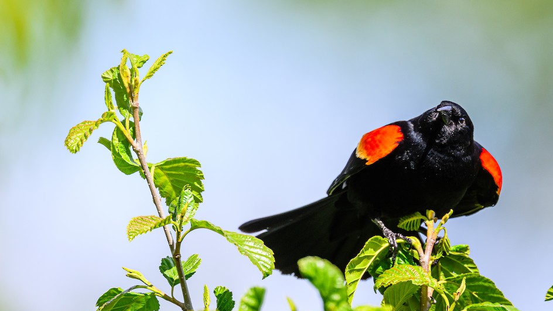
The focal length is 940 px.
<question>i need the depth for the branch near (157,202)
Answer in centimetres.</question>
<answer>Roughly 60.8 centimetres.</answer>
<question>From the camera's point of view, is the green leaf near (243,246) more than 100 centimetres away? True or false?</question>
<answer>False.</answer>
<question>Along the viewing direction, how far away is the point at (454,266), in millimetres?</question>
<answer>Roughly 745 millimetres.</answer>
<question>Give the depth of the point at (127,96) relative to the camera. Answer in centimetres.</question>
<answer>Roughly 64.1 centimetres.</answer>
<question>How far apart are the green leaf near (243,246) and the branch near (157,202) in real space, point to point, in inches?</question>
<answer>Roughly 2.6 inches.</answer>
